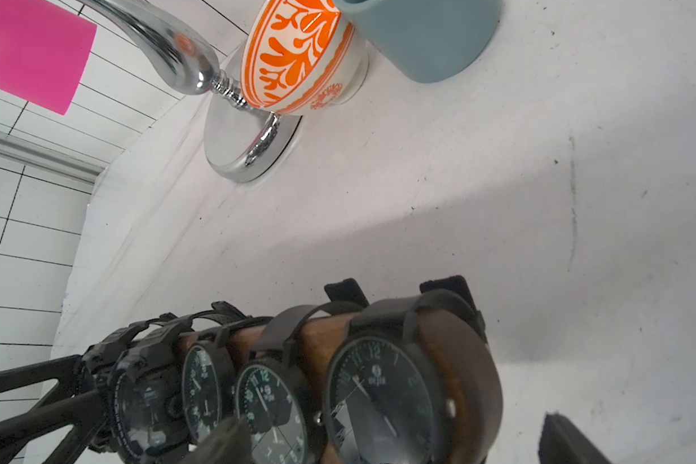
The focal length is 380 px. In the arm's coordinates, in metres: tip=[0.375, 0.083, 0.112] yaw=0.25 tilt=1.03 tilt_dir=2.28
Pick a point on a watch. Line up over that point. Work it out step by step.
Watch: pixel (277, 405)
Where the gripper would land: (407, 437)
Error right in the image ~ -0.052 m
Error up in the image ~ 0.007 m
Image right, in the arm's axes = (cos(yaw), sin(yaw)) = (cos(0.25), sin(0.25)) = (0.969, 0.247)
Image up, in the arm's axes = (-sin(yaw), cos(yaw)) = (-0.247, 0.969)
Move = error right * image right + error up * image up = -0.052 * (0.969, 0.247) + 0.007 * (-0.247, 0.969) = (-0.052, -0.006) m
Target = tip + move = (0.375, 0.083) + (-0.052, -0.006) = (0.323, 0.077) m
Length of the move = sqrt((-0.052)**2 + (-0.006)**2) = 0.052 m
Lined up already (within 0.02 m)? 0.052 >= 0.02, so no
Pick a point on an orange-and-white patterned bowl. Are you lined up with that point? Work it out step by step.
Orange-and-white patterned bowl: pixel (307, 38)
Where the gripper would land: (407, 437)
Error right in the image ~ -0.132 m
Error up in the image ~ 0.265 m
Image right, in the arm's axes = (cos(yaw), sin(yaw)) = (cos(0.25), sin(0.25)) = (0.969, 0.247)
Image up, in the arm's axes = (-sin(yaw), cos(yaw)) = (-0.247, 0.969)
Move = error right * image right + error up * image up = -0.132 * (0.969, 0.247) + 0.265 * (-0.247, 0.969) = (-0.193, 0.224) m
Target = tip + move = (0.375, 0.083) + (-0.193, 0.224) = (0.182, 0.307) m
Length of the move = sqrt((-0.193)**2 + 0.224**2) = 0.296 m
Lined up (within 0.02 m)? 0.296 >= 0.02, so no
